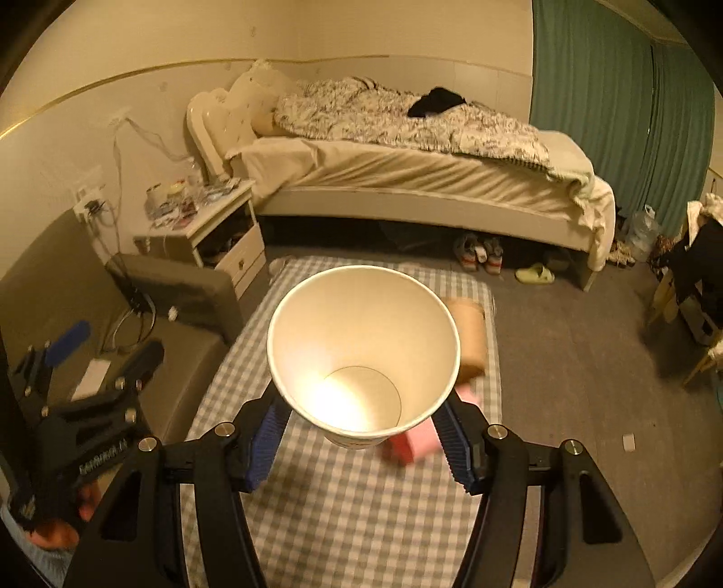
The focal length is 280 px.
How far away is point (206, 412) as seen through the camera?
1.064 feet

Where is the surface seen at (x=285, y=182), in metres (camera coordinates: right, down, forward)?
(-0.358, -0.577, 1.205)

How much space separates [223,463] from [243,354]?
0.37 meters

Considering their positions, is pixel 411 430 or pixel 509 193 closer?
pixel 411 430

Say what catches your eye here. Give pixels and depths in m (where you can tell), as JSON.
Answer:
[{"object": "checkered table", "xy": [344, 507], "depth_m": 0.246}, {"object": "white paper cup", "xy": [362, 348]}]

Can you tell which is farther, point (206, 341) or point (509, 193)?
point (509, 193)

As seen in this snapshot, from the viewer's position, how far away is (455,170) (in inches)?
40.33

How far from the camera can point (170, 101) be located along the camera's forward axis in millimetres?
823

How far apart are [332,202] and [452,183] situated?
0.55m

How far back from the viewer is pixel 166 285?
672 millimetres

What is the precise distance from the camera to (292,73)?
70.17 inches

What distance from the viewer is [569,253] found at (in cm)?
136.9

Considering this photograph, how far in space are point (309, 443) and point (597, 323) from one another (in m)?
1.48

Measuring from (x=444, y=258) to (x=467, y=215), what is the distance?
1.138ft

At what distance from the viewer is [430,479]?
26.4 cm

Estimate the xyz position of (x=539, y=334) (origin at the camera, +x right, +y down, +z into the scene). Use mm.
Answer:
(787, 132, 1038)

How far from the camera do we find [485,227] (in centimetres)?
114.6

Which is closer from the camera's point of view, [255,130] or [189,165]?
[189,165]
